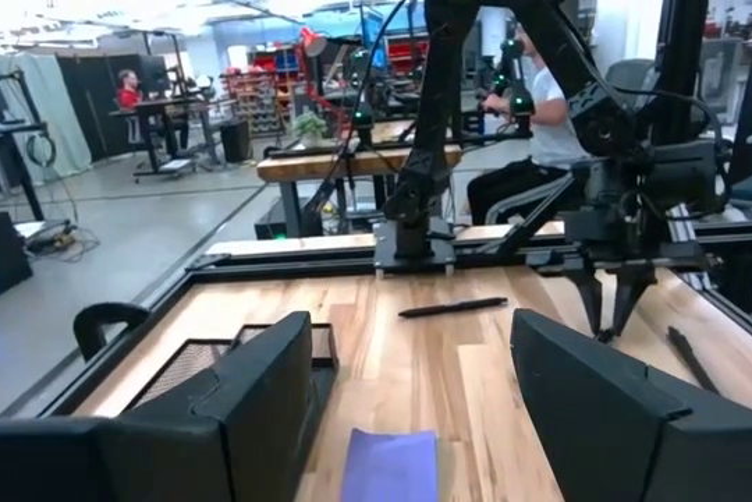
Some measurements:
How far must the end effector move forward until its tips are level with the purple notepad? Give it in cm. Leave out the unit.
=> 20.3
